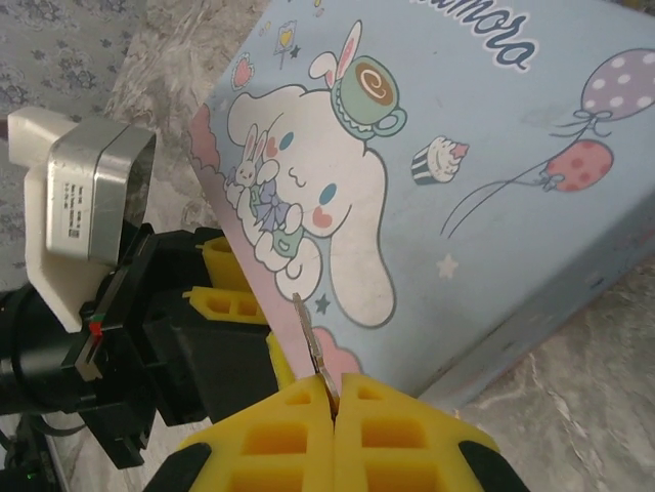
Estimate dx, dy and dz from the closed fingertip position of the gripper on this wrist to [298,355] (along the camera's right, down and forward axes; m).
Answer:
(-0.011, 0.001, 0.039)

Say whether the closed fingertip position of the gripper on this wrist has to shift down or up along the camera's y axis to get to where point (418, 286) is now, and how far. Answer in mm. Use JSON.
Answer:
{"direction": "up", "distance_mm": 25}

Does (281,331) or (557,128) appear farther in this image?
(281,331)

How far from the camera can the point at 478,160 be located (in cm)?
10.1

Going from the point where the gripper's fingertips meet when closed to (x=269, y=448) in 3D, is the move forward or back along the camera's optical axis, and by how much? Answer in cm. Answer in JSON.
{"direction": "back", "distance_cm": 2.0}

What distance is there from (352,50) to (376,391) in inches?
4.51

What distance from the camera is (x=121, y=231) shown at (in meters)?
0.131

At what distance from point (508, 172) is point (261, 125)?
0.352ft

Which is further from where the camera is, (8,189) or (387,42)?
(8,189)

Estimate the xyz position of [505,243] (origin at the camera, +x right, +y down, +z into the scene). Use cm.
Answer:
(4.1, 0.0, 9.3)

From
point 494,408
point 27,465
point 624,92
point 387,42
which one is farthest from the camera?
point 27,465

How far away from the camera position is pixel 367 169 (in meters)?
0.126

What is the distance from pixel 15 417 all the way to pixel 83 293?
0.445m

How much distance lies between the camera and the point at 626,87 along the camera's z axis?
83mm

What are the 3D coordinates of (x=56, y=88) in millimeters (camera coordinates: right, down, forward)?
(-366, -210, 530)

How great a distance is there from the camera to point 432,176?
0.109 m

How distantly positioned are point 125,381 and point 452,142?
0.469 feet

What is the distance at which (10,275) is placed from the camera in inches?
21.91

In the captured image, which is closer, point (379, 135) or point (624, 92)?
point (624, 92)

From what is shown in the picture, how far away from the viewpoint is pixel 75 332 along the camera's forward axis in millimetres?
145

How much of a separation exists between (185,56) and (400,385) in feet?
1.357

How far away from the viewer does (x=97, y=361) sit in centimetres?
14.7

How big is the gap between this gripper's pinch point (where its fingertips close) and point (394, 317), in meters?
0.028

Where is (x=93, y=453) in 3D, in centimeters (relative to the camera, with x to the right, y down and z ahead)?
(-20.5, 18.1, 34.4)

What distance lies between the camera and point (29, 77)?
508mm

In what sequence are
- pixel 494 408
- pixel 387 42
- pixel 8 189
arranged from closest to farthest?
pixel 387 42 → pixel 494 408 → pixel 8 189
